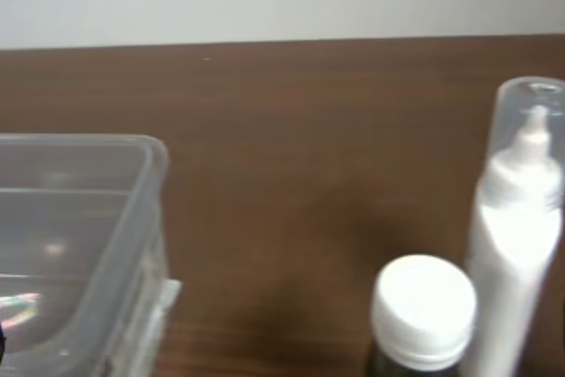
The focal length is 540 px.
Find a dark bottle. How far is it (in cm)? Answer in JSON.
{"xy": [425, 296], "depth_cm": 16.1}
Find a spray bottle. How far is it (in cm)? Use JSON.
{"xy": [540, 107], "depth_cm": 19.4}
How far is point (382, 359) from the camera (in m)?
0.166
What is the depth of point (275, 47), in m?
0.600
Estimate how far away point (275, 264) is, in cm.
32.4
